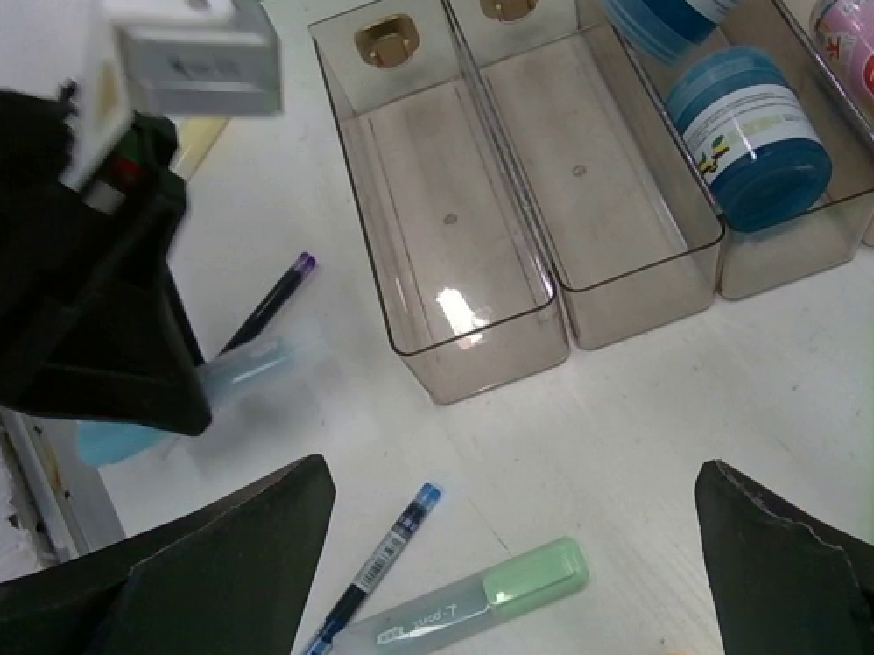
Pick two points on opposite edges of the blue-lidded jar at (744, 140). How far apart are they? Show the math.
Physical size ≈ 5.4 cm
Endpoints: (698, 167), (802, 109)
Size in pixels = √((802 - 698)² + (167 - 109)²) = 119 px
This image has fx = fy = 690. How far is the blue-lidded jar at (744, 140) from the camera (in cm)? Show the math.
Depth = focal length · physical size / size in pixels = 690 · 5.4 / 119 = 31.3 cm
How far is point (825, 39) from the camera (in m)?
0.374
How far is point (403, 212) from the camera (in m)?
0.409
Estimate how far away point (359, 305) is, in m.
0.388
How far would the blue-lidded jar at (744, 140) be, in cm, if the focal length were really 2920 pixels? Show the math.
Depth = focal length · physical size / size in pixels = 2920 · 5.4 / 119 = 132.5 cm
